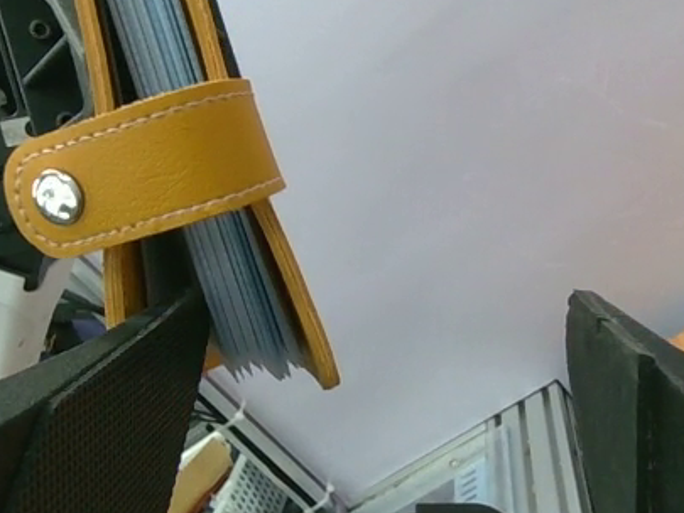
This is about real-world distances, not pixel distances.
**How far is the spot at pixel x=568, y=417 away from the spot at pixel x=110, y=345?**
63.8 cm

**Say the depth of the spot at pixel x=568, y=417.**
68.5 cm

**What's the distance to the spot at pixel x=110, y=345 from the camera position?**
11.5 cm

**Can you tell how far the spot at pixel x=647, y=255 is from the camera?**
65.4 cm

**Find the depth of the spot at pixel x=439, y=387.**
75.7 cm

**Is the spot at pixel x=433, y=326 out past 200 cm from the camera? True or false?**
false

